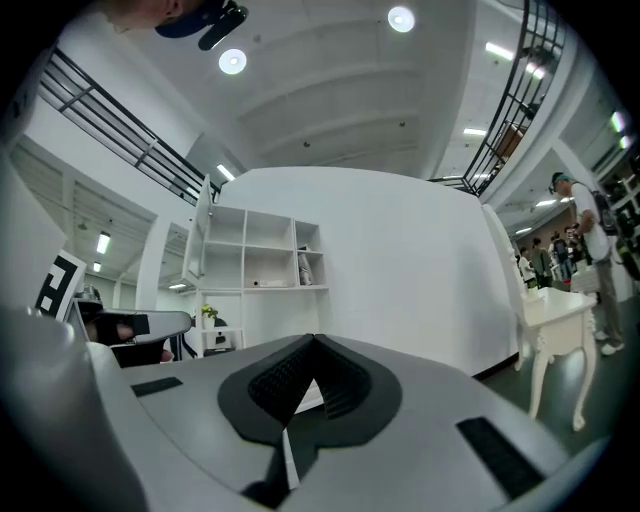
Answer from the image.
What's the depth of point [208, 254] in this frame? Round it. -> 3 feet
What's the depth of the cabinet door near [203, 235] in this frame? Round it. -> 3 feet
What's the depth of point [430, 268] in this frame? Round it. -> 4 feet
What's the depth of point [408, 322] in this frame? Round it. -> 4 feet
